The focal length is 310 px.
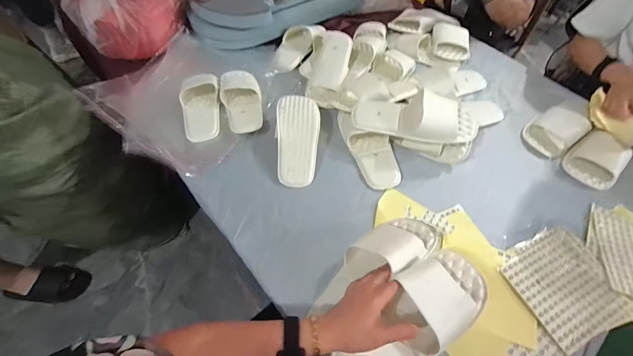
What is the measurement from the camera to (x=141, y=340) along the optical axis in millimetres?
344

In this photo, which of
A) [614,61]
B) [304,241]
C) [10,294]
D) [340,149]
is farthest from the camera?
[10,294]

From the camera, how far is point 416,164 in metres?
0.708

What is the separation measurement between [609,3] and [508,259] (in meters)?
0.780

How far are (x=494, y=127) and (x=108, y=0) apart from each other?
100.9 cm

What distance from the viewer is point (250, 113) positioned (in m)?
0.753

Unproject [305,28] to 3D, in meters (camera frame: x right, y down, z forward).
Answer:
(-0.033, -0.450, 0.941)

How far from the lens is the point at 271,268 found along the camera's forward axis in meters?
0.573

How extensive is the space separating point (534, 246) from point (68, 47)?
7.024 ft

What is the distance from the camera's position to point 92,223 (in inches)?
38.70

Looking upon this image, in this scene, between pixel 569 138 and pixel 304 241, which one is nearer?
pixel 304 241

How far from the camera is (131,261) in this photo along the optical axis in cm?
120.5

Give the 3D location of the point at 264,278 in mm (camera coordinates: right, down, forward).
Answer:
(-95, 182, 565)

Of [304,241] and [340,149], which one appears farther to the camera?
[340,149]

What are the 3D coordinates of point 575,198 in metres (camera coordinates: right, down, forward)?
(0.556, 0.045, 0.673)

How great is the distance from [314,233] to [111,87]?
0.642m

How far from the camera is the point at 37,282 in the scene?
1089 millimetres

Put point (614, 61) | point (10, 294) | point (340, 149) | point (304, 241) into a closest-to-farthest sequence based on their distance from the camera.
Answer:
point (304, 241) < point (340, 149) < point (614, 61) < point (10, 294)

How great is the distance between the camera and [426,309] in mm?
442

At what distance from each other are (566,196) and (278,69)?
0.757 m

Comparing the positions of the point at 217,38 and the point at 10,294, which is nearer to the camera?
the point at 217,38

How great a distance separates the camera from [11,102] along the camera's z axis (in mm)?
705

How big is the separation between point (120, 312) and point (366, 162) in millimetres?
1040
